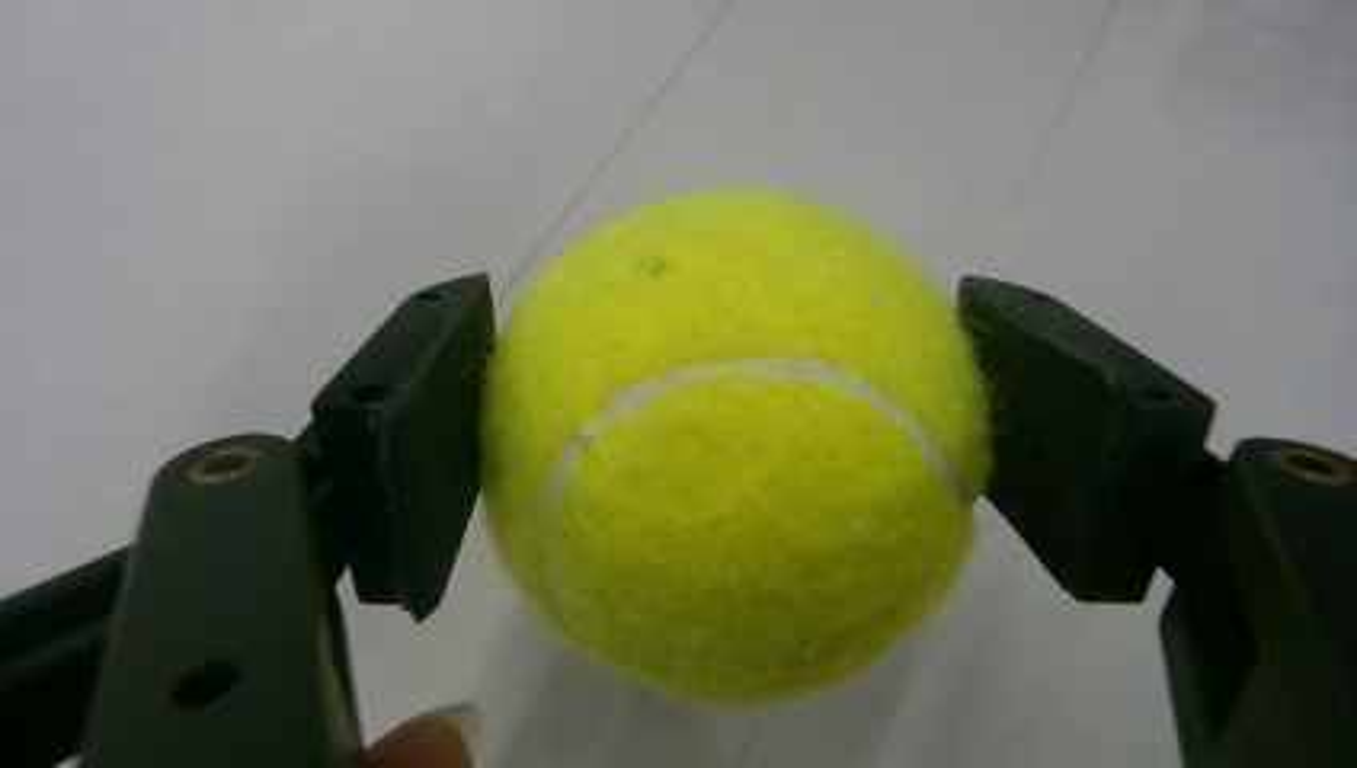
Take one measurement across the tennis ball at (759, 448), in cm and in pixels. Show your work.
True span ≈ 6.4 cm
Edges: (484, 448), (987, 448)
Span in the image = 987 − 484 = 503 px
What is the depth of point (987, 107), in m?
0.18
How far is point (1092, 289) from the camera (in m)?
0.16
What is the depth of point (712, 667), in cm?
7.9
